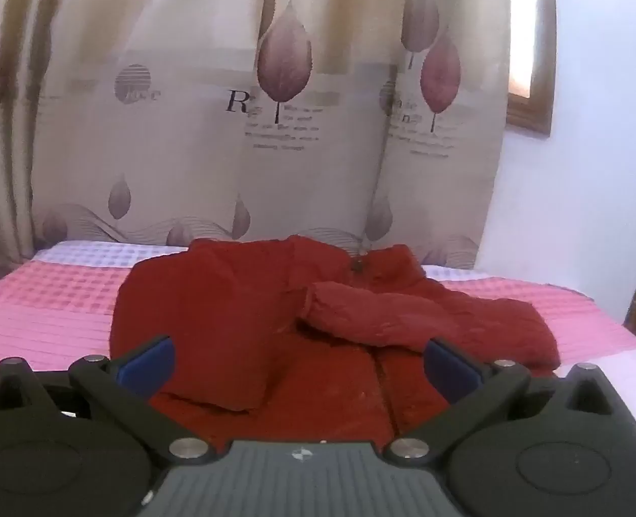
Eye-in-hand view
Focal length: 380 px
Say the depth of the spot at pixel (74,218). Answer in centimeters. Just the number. 65.6
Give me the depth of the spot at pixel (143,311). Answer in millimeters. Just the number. 393
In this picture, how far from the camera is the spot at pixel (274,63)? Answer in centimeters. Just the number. 53.7
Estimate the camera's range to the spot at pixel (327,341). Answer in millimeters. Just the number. 442
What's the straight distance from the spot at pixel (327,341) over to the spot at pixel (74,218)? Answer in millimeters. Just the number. 579
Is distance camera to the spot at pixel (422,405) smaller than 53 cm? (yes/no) yes
